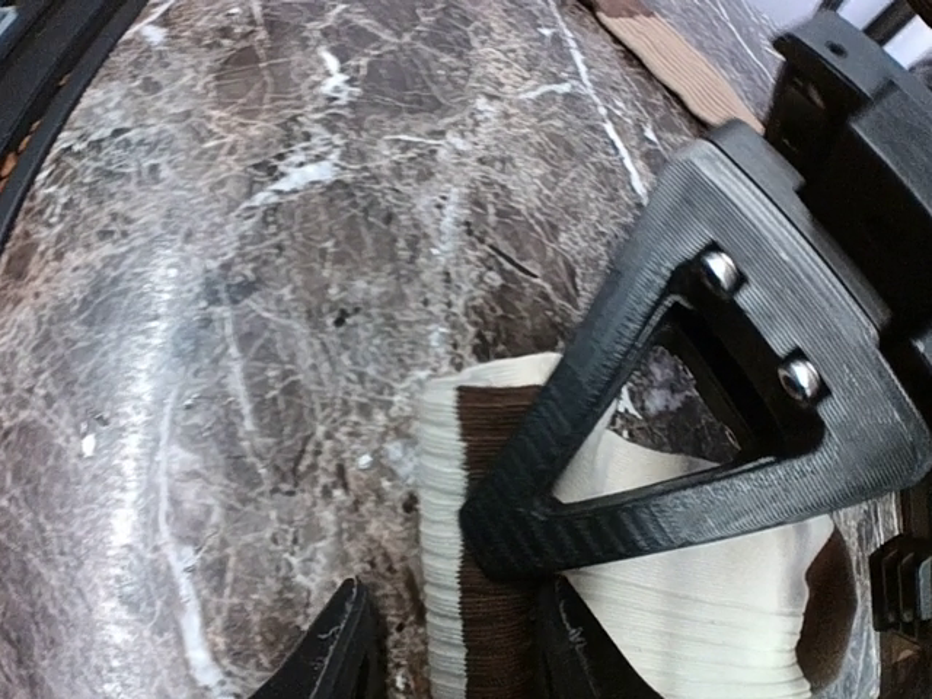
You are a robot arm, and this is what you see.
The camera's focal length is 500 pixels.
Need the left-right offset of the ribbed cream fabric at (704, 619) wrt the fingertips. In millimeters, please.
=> Should be 68 millimeters right.
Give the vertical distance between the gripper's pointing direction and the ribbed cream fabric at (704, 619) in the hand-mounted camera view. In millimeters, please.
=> Nudge it 26 millimeters down.
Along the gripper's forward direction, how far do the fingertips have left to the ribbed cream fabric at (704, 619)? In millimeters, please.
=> 6 millimeters.
